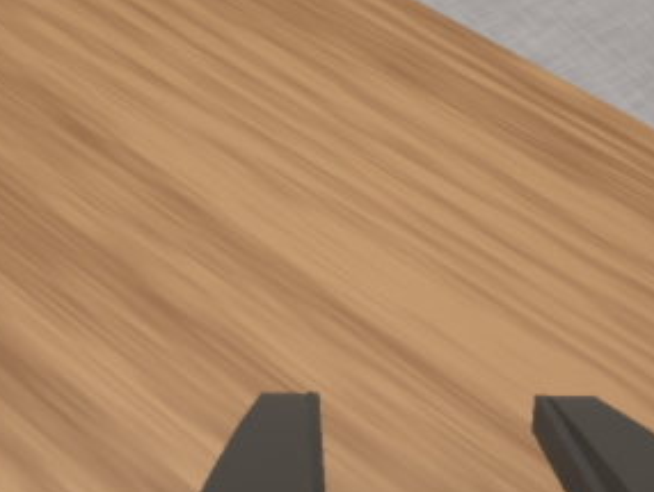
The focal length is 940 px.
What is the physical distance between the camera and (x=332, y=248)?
0.866 ft

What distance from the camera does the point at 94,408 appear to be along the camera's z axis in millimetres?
233

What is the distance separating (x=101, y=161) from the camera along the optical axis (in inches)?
10.86

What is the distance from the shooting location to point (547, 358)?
0.249 metres

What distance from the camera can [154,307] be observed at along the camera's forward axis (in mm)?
250

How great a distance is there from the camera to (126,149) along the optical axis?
27.9 cm
